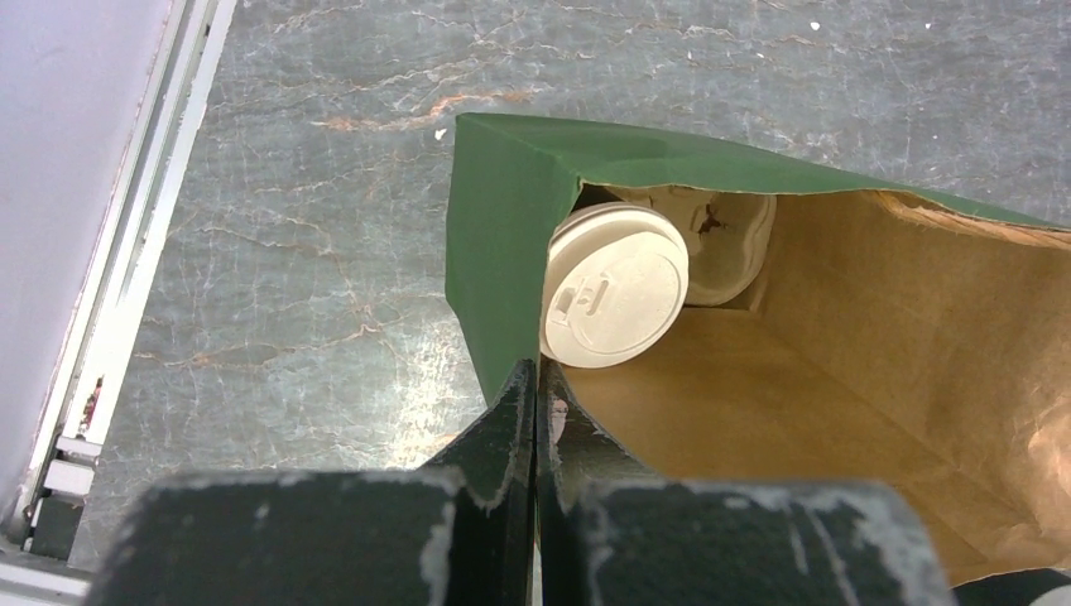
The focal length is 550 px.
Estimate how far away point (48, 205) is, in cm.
40.4
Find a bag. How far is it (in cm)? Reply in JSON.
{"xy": [875, 369], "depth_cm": 27.2}
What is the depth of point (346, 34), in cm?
43.5
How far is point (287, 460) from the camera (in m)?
0.407
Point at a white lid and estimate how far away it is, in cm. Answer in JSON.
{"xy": [615, 289], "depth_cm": 25.0}
